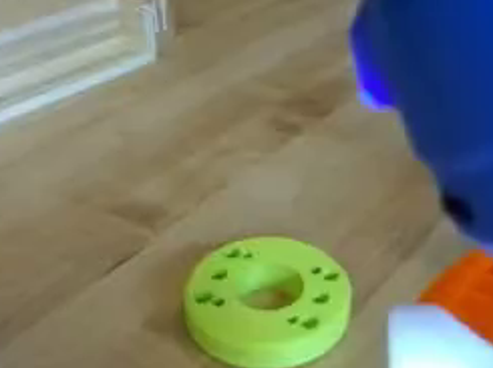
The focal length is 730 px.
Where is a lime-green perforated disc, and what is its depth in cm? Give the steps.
Position in the image: (268, 288)
Endpoints: (184, 303), (351, 303)
Apparent size = 351 - 184 = 167 px
Real size ≈ 8.8 cm
Depth = focal length · real size / apparent size = 730 · 8.8 / 167 = 38.5 cm
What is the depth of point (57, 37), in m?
0.60
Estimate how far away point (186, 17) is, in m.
0.75
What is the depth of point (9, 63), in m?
0.57
